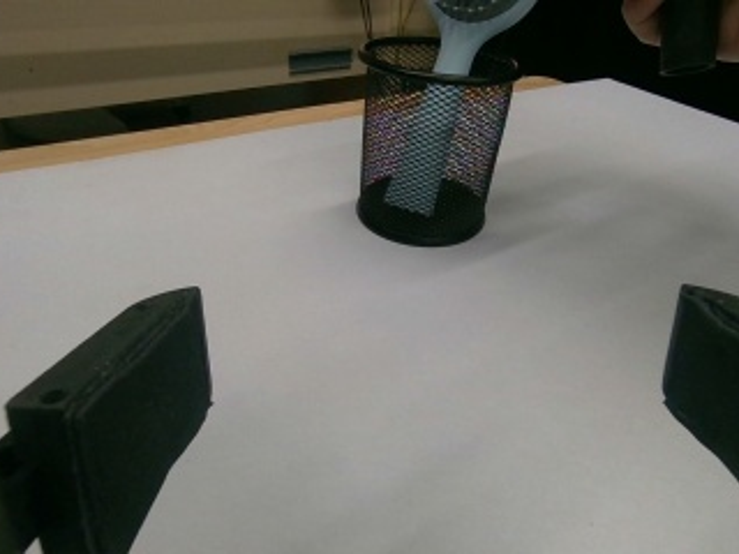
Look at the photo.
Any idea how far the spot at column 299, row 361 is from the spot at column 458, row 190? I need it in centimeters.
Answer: Approximately 13.3 cm.
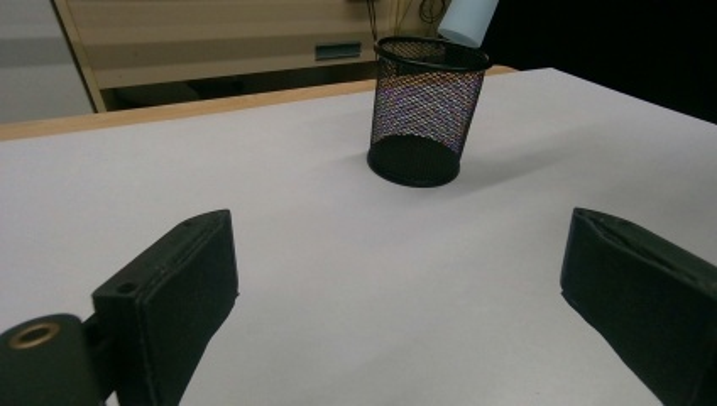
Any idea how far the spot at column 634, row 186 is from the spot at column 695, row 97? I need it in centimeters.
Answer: Approximately 63.0 cm.
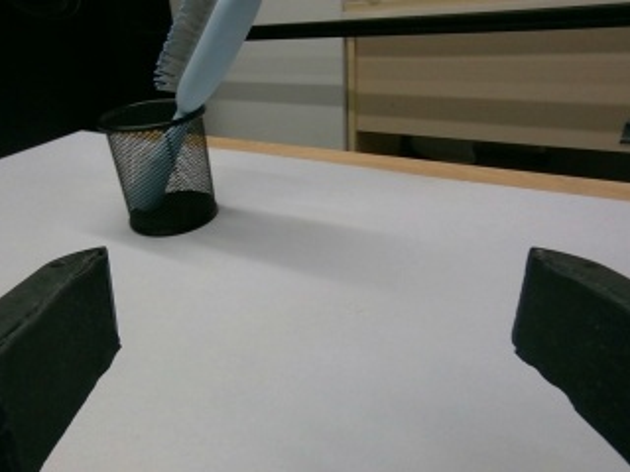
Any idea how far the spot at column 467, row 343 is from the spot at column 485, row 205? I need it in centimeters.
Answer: Approximately 17.4 cm.
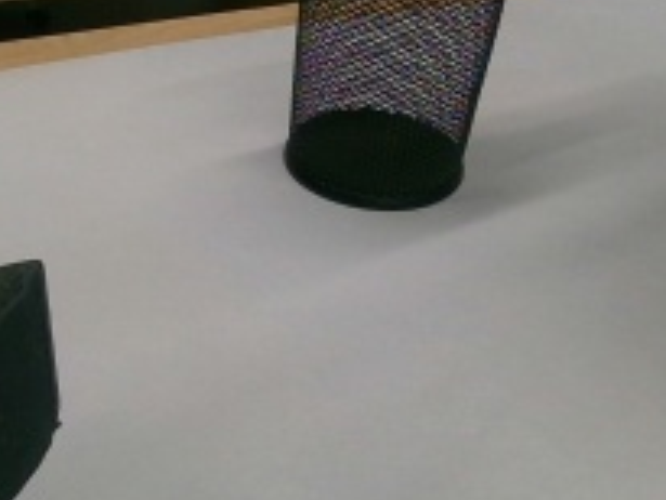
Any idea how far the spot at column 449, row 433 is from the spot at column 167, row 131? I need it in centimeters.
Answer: Approximately 20.8 cm.
